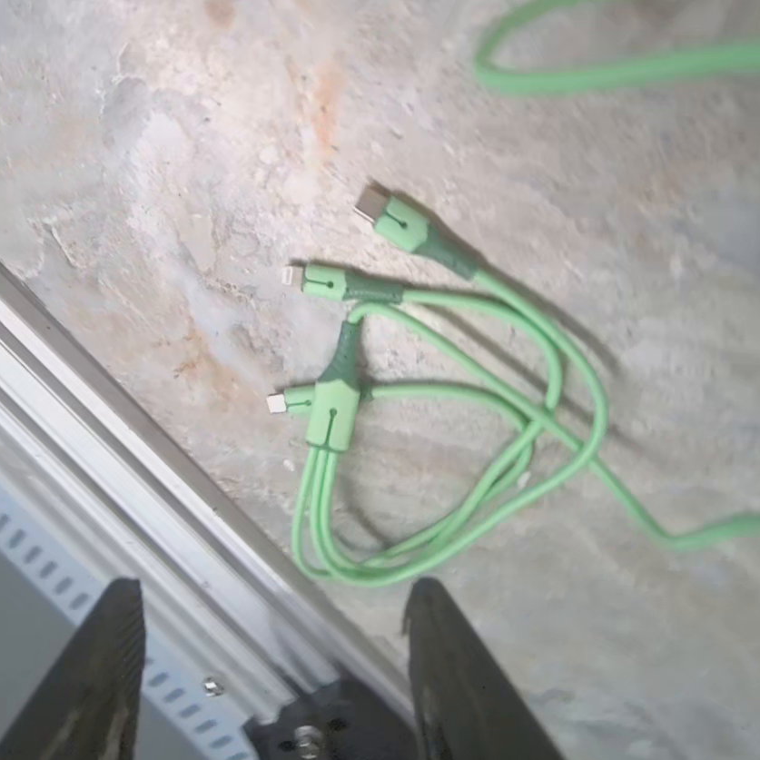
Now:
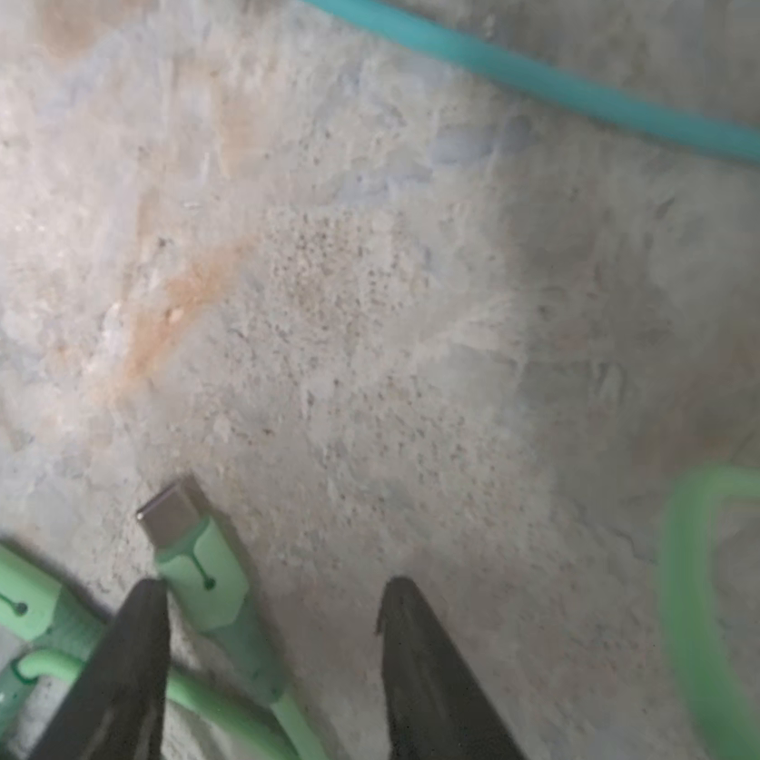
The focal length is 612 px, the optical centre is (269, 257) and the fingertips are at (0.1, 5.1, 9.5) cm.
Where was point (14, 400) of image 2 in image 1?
[283, 191]
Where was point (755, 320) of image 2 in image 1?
out of view
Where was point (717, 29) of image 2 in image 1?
out of view
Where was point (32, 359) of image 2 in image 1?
[280, 167]
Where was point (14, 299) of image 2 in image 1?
[260, 144]
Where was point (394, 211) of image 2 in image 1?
out of view
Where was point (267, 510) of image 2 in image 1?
[422, 178]
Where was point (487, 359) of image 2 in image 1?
[488, 24]
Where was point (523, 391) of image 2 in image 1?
[521, 27]
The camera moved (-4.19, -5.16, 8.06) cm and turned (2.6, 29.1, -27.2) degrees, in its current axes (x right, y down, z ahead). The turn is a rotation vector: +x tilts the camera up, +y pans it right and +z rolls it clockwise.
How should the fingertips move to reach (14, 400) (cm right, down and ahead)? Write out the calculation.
Match in image 1: (283, 191)
Lens distortion: small
Without the rotation = (283, 191) rotated by (-2.6, -29.1, 27.2) degrees = (-12, 149)
Disparity in y = 149 − 400 = -251 px
Pixels from centre = 149 − 257 = -108 px
Depth = (focal length × move down − pixels from centre × move ahead) ÷ disparity = (612 × (-5.16) − (-108) × 8.06) ÷ (-251) = (-3157.92 − (-870.48)) ÷ (-251) = -2287.44 ÷ (-251) = 9.1 cm
Right of the camera = (x − centre x) × depth ÷ focal length = (14 − 269) × 9.1 ÷ 612 = -3.8 cm
Down from the camera = (y − centre y) × depth ÷ focal length = (400 − 257) × 9.1 ÷ 612 = 2.1 cm
From the fingertips = (right, down, depth) − fingertips = (-3.8, 2.1, 9.1) − (0.1, 5.1, 9.5) = (-3.9, -3.0, -0.4) cm
Between the fingers? no
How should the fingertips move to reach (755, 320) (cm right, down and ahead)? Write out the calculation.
Match in image 1: out of view, so can't triangulate
Depth ≈ 9.3 cm
Right of the camera = (x − centre x) × depth ÷ focal length = (755 − 269) × 9.3 ÷ 612 = 7.4 cm
Down from the camera = (y − centre y) × depth ÷ focal length = (320 − 257) × 9.3 ÷ 612 = 1.0 cm
From the fingertips = (right, down, depth) − fingertips = (7.4, 1.0, 9.3) − (0.1, 5.1, 9.5) = (7.3, -4.1, -0.2) cm
Between the fingers? no
